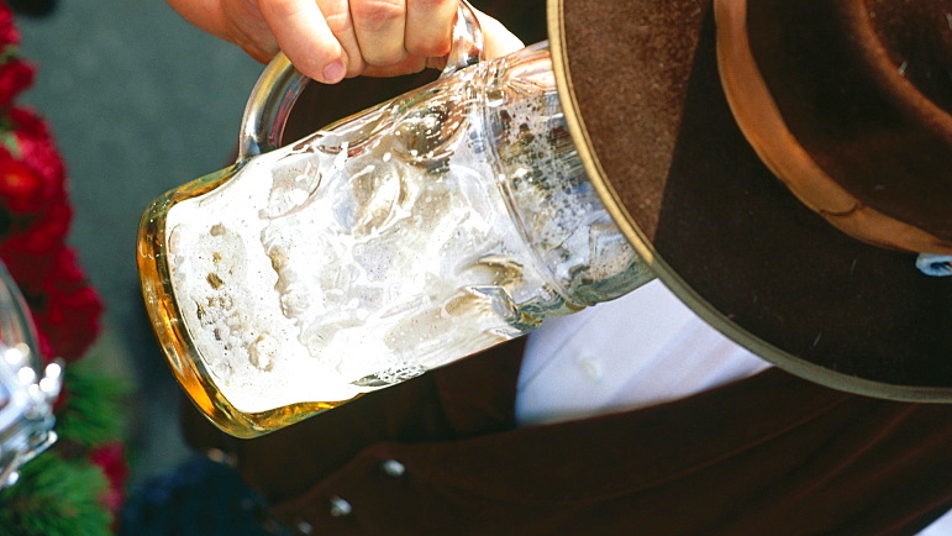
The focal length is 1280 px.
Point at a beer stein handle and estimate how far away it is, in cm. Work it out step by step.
Position in the image: (294, 82)
Endpoints: (242, 119), (482, 30)
Size in pixels = sqrt((482 - 242)^2 + (119 - 30)^2) = 256 px
Real size: about 10.7 cm
Depth = focal length * real size / size in pixels = 1280 * 10.7 / 256 = 53.5 cm
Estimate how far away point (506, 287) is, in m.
0.51
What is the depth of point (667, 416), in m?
0.68
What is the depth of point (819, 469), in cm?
68.5
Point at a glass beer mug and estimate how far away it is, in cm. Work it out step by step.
Position in the image: (375, 241)
Endpoints: (153, 326), (579, 163)
Size in pixels = sqrt((579 - 153)^2 + (326 - 163)^2) = 456 px
Real size: about 17.9 cm
Depth = focal length * real size / size in pixels = 1280 * 17.9 / 456 = 50.2 cm
